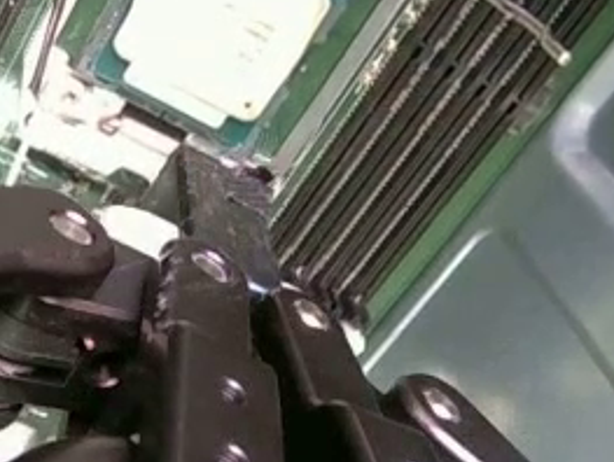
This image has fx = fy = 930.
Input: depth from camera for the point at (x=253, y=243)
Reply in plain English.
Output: In camera coordinates, the point at (x=253, y=243) has a depth of 14.8 centimeters.
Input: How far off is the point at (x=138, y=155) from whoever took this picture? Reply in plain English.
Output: The point at (x=138, y=155) appears at a camera distance of 23.7 centimeters.
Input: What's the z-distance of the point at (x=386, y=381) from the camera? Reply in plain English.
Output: The camera is separated from the point at (x=386, y=381) by 27.3 centimeters.
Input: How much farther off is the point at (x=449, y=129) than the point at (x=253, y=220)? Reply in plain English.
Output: With the point at (x=253, y=220) set to zero depth, the point at (x=449, y=129) sits at 9.7 centimeters.
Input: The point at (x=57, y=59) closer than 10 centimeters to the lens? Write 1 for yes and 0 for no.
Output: 0
